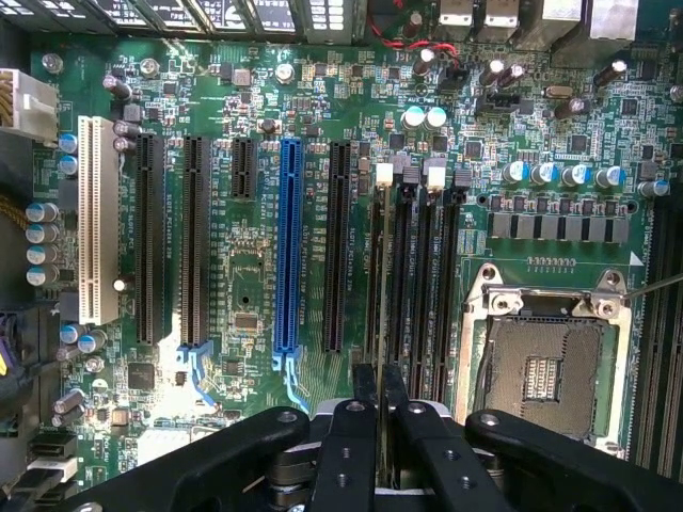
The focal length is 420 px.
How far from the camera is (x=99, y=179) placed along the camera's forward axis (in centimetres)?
16.7

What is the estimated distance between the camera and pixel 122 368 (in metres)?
0.188

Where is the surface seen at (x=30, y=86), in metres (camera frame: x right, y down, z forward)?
(-0.121, -0.068, 0.162)

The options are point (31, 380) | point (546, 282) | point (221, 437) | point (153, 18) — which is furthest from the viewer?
point (546, 282)

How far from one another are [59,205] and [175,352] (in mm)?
81

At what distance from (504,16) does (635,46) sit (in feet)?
0.212

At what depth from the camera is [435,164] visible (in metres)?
0.174

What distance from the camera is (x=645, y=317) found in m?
0.186

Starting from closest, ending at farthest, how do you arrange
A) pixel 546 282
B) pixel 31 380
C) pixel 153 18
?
pixel 31 380
pixel 153 18
pixel 546 282

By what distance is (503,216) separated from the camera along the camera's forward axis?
0.585ft

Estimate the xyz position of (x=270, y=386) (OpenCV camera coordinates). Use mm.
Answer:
(-32, 57, 189)

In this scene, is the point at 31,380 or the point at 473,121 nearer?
the point at 31,380

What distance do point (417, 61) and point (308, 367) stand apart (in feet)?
0.457

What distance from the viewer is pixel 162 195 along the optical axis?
180 millimetres

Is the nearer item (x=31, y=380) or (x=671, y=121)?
(x=31, y=380)

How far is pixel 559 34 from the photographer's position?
0.161m

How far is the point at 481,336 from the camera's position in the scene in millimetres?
187

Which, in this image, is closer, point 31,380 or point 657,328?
point 31,380

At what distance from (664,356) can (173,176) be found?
0.232 m

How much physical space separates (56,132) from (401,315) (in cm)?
16.8

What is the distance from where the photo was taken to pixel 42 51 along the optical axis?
17.6 cm

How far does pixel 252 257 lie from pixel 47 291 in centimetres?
9.2

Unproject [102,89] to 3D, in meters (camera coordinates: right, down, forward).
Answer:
(-0.101, -0.074, 0.178)
